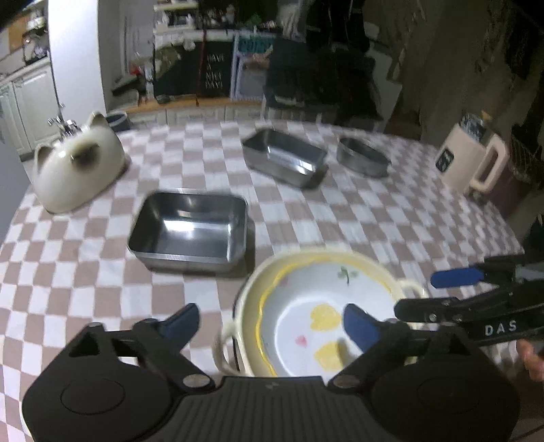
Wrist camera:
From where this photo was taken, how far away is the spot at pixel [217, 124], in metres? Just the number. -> 0.518
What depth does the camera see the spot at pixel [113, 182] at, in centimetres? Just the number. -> 36.7
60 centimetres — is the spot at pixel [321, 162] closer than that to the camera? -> yes
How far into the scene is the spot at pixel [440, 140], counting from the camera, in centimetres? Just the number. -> 219.7
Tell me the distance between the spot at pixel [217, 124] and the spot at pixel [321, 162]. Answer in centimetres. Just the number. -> 26.7
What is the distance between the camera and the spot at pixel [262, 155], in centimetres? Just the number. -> 38.9
